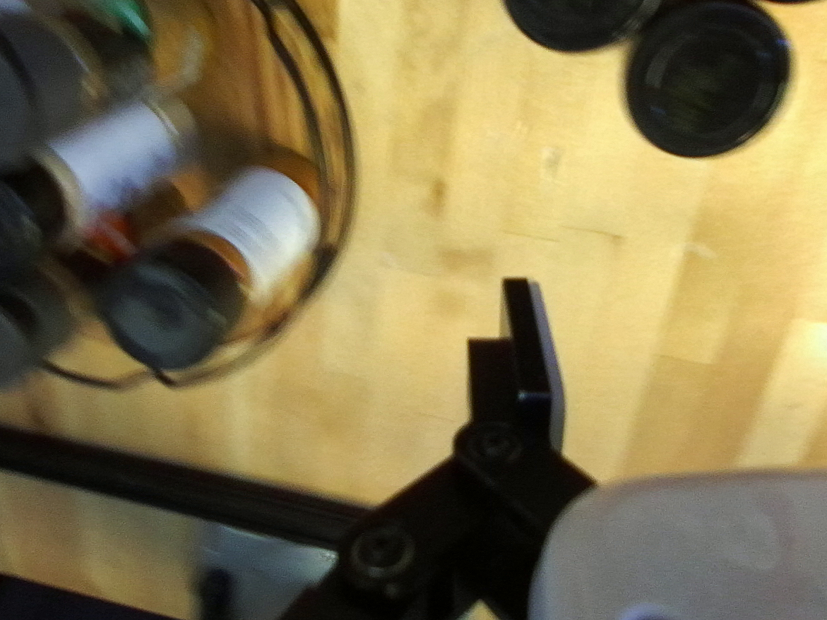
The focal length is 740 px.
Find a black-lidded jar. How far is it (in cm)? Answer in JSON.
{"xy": [709, 65], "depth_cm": 19.9}
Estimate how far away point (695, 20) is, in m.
0.20
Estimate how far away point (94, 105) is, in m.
0.23
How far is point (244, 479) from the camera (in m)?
0.46
